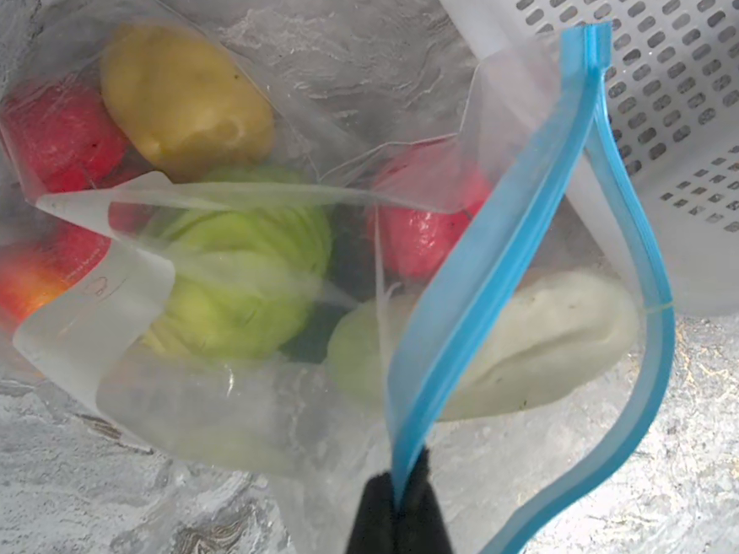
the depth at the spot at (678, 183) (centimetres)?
around 28.4 cm

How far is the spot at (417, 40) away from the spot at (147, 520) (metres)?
around 0.308 m

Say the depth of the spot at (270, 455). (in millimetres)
around 349 mm

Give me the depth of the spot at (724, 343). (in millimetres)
around 307 mm

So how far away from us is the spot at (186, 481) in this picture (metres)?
around 0.362 m

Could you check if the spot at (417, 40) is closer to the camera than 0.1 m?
no

